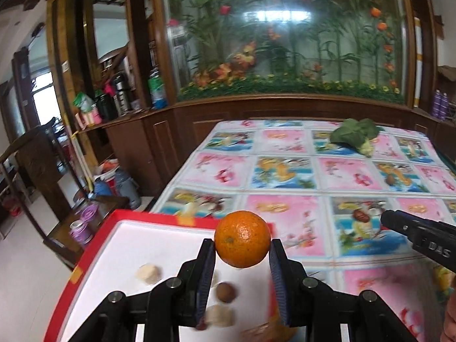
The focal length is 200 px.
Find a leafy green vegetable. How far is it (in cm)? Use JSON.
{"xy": [356, 133], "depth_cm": 42.4}
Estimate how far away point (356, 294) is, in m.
0.184
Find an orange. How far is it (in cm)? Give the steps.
Pixel: (241, 237)
Edge pixels: (237, 211), (247, 267)
Size in pixels = √((247 − 237)² + (267 − 211)²) = 57 px
True size ≈ 3.3 cm
Depth = focal length × true size / size in pixels = 200 × 3.3 / 57 = 11.6 cm
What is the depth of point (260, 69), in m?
1.132
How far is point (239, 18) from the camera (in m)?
0.919
